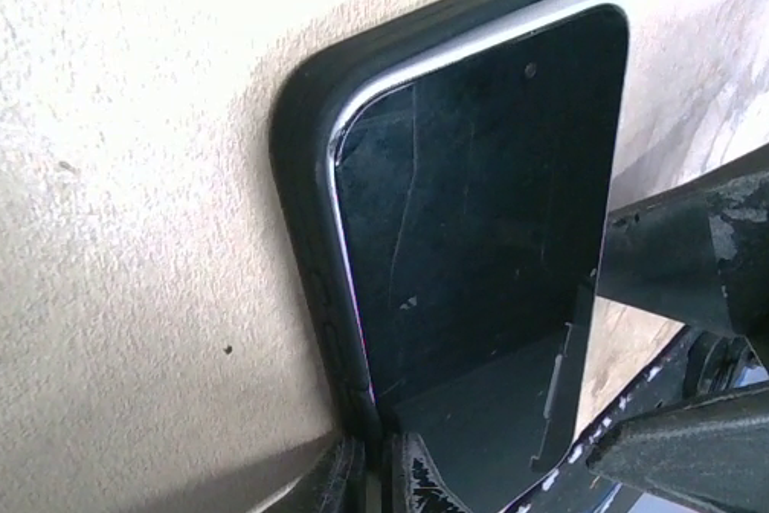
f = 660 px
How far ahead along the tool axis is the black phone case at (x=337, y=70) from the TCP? Approx. 1.5 centimetres.
